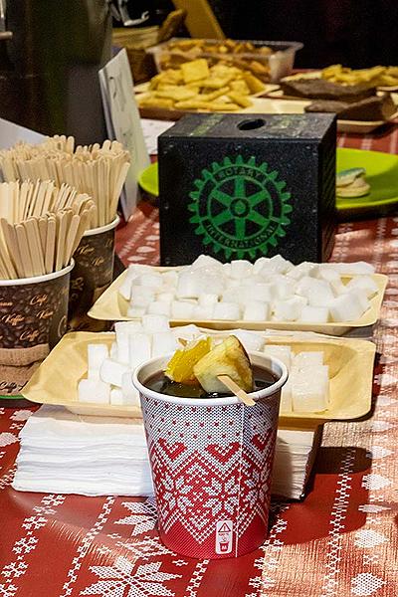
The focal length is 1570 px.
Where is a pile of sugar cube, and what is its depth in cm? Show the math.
Pixel: (252, 291)
Endpoints: (118, 291), (377, 291)
Size in the image = 377 − 118 = 259 px
Actual size ≈ 17.8 cm
Depth = focal length × actual size / size in the image = 1570 × 17.8 / 259 = 107.9 cm
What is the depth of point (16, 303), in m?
0.994
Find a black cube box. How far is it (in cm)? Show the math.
Pixel: (248, 187)
Endpoints: (160, 197), (333, 177)
Size in the image = √((333 − 160)² + (197 − 177)²) = 174 px
Actual size ≈ 13.7 cm
Depth = focal length × actual size / size in the image = 1570 × 13.7 / 174 = 123.6 cm
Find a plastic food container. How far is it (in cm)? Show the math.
Pixel: (240, 60)
Endpoints: (146, 50), (294, 60)
Size in the image = √((294 − 146)² + (60 − 50)²) = 148 px
Actual size ≈ 20.1 cm
Depth = focal length × actual size / size in the image = 1570 × 20.1 / 148 = 213.2 cm
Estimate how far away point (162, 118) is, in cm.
191.8
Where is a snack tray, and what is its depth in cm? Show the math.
Pixel: (335, 355)
Endpoints: (28, 382), (371, 373)
Size in the image = √((371 − 28)² + (382 − 373)²) = 343 px
Actual size ≈ 20.8 cm
Depth = focal length × actual size / size in the image = 1570 × 20.8 / 343 = 95.2 cm
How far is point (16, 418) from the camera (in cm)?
100.5
